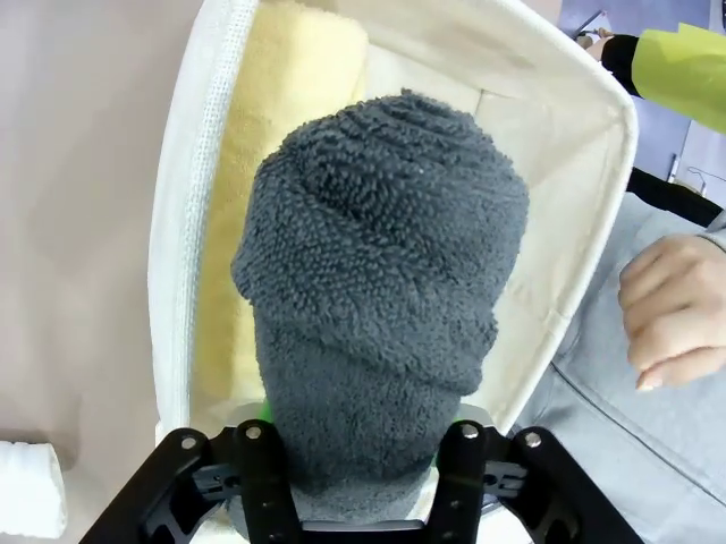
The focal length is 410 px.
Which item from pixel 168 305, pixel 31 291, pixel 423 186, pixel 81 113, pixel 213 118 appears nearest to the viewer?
pixel 423 186

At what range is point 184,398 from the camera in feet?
0.451

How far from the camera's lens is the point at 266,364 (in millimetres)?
99

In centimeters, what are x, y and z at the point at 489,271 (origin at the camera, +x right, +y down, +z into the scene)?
(2.7, -0.2, 8.5)

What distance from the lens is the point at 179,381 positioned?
0.134 m

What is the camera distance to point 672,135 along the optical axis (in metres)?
1.669

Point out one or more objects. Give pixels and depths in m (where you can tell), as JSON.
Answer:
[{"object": "light yellow towel", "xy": [252, 127]}, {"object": "dark grey towel", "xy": [386, 285], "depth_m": 0.082}]

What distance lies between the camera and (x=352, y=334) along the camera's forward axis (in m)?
0.083

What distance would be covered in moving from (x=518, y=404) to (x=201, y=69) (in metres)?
0.265

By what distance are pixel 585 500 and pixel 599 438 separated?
403mm

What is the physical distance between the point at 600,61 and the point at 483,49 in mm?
1634

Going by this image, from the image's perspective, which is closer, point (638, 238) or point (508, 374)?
point (508, 374)

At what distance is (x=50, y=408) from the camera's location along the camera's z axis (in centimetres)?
24.5

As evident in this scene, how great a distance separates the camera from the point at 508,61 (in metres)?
0.198

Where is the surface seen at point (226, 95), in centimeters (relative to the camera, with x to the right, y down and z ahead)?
(-3.8, -5.0, 10.1)

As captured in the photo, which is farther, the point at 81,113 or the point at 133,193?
the point at 133,193

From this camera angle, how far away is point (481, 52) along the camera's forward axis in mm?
200

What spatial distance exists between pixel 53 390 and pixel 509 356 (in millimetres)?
339
